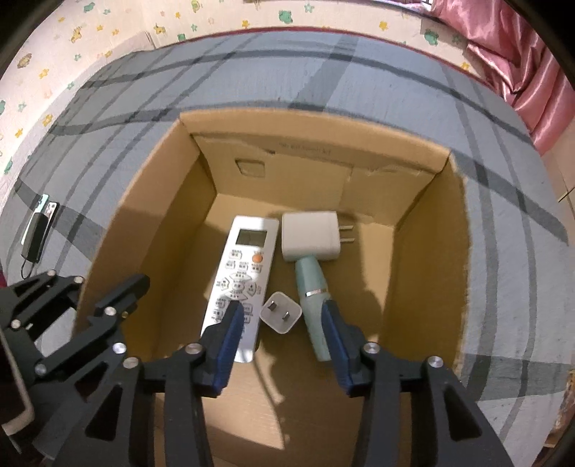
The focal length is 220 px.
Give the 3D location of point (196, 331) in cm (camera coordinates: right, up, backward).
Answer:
(-8.3, -7.8, -18.8)

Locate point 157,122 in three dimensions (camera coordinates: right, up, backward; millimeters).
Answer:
(-252, 253, -336)

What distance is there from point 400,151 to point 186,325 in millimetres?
231

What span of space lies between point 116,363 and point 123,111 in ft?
2.088

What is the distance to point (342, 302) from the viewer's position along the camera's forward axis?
187 millimetres

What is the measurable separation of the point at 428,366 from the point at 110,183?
44.5 centimetres

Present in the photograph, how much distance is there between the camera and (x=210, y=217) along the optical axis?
0.232m

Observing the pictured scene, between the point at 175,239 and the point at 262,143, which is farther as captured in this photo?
the point at 175,239

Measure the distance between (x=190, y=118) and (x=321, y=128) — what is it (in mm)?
106

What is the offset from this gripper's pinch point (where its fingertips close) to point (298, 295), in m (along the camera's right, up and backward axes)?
(0.012, -0.004, -0.064)

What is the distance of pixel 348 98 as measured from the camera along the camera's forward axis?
0.301 m

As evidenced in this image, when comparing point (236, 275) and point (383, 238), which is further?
point (383, 238)

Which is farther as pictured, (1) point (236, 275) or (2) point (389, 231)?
(2) point (389, 231)

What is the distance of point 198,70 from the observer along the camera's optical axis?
0.411 meters

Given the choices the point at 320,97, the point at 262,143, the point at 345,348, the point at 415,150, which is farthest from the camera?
the point at 320,97

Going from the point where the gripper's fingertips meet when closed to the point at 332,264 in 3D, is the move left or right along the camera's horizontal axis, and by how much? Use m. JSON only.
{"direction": "right", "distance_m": 0.044}

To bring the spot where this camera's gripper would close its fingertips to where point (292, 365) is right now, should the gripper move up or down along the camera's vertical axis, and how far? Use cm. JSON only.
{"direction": "down", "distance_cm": 6.3}

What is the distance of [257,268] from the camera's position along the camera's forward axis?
187 mm

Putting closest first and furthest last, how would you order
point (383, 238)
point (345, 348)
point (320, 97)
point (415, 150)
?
point (345, 348) < point (415, 150) < point (383, 238) < point (320, 97)

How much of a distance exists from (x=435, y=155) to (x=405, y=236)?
0.287ft

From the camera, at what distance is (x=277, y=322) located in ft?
0.525

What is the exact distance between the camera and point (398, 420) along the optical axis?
0.137 feet

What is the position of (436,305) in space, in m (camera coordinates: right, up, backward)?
(0.090, -0.033, -0.104)

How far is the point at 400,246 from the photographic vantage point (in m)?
0.192

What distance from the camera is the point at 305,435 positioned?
144mm

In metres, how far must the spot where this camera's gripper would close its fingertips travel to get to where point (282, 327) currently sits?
0.037

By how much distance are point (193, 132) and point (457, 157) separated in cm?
35.9
